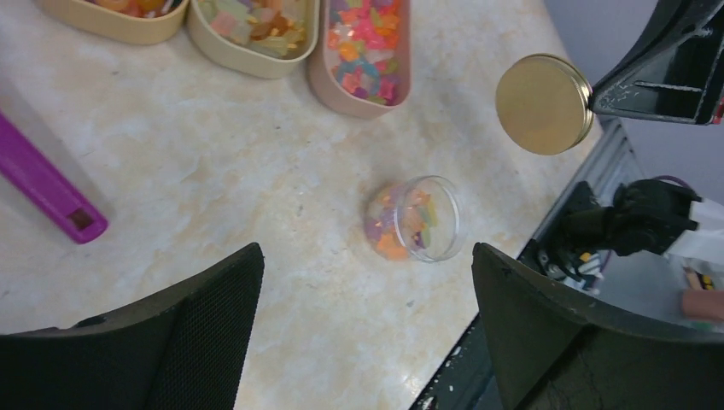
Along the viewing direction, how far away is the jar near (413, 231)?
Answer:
34.7 cm.
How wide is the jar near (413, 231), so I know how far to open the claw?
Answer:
9.8 cm.
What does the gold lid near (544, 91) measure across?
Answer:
7.3 cm.
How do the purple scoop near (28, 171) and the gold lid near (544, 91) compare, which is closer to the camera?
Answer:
The purple scoop.
